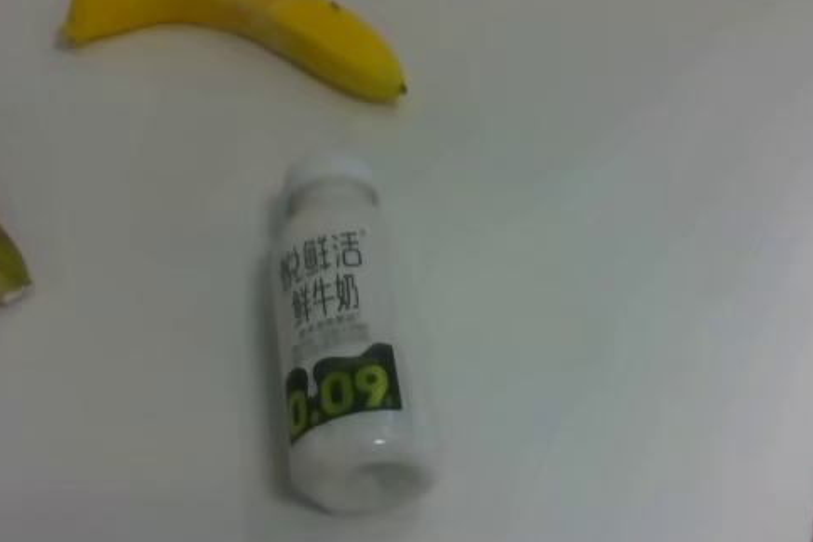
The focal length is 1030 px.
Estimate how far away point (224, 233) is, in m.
0.461
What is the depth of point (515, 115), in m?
0.505
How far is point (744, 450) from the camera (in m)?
0.408
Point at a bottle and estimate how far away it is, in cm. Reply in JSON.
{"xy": [357, 455], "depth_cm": 35.2}
